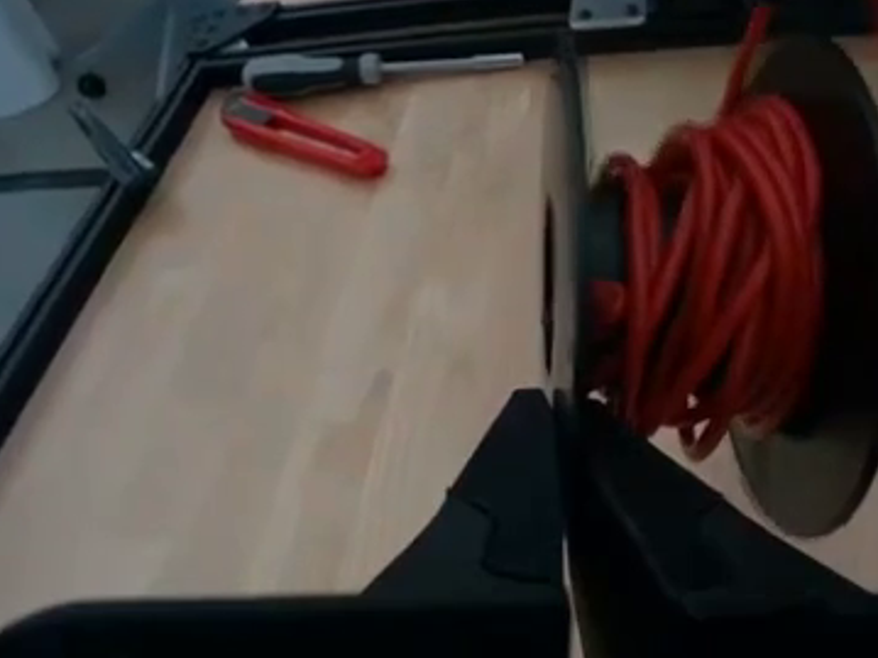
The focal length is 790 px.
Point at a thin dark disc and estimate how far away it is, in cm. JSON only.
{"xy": [810, 465], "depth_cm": 10.9}
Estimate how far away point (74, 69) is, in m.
2.296
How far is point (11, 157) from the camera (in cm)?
211.8
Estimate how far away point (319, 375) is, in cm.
40.6
